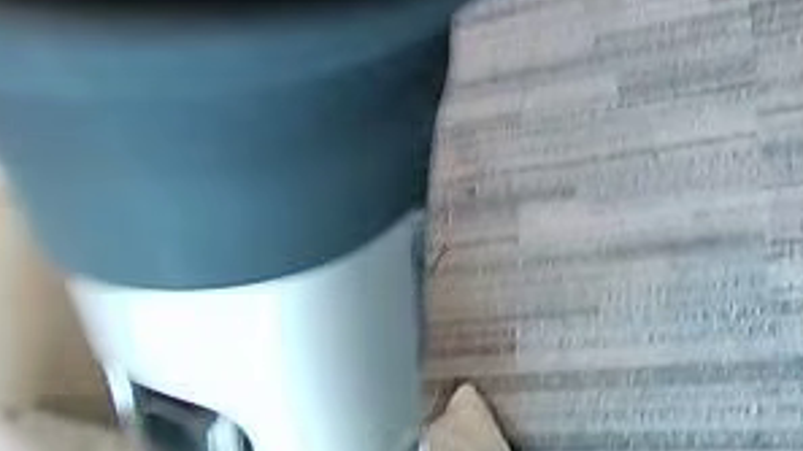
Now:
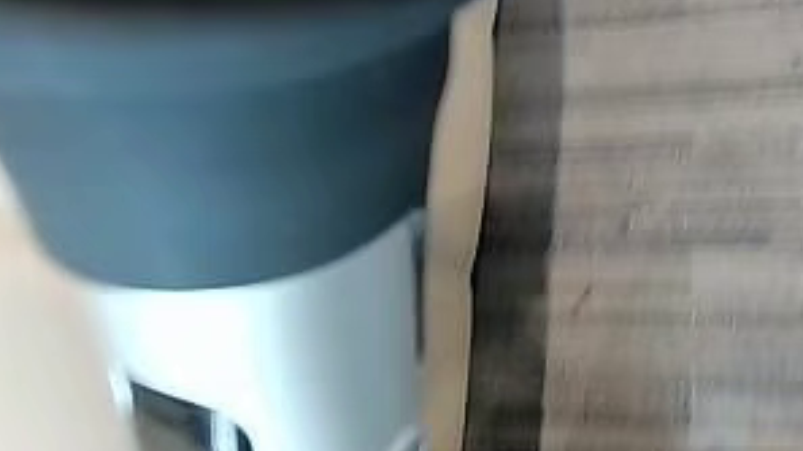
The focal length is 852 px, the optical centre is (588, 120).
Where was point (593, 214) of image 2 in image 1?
[450, 184]
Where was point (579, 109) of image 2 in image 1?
hidden
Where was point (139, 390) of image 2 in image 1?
on the gripper
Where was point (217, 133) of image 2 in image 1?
on the gripper
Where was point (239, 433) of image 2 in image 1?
on the gripper
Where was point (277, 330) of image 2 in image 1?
on the gripper
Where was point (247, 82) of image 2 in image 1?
on the gripper
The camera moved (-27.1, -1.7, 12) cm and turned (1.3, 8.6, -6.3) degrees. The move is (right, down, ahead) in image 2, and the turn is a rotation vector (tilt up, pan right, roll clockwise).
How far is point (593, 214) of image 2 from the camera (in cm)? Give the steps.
Same point in image 1: (450, 184)
Lens distortion: small
Without the rotation = (450, 184) rotated by (-1.3, -8.6, 6.3) degrees = (307, 183)
Disparity in x = 307 - 593 = -286 px
Pixels from centre = 307 - 588 = -281 px
Depth = (focal length · move right - pixels from centre · move ahead) / disparity = (852 · (-27.1) - (-281) · 12) / (-286) = (-23089.2 - (-3372)) / (-286) = -19717.2 / (-286) = 68.9 cm
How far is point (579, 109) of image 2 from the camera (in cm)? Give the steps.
Same point in image 1: hidden, so can't triangulate
Depth by eye ≈ 71.2 cm
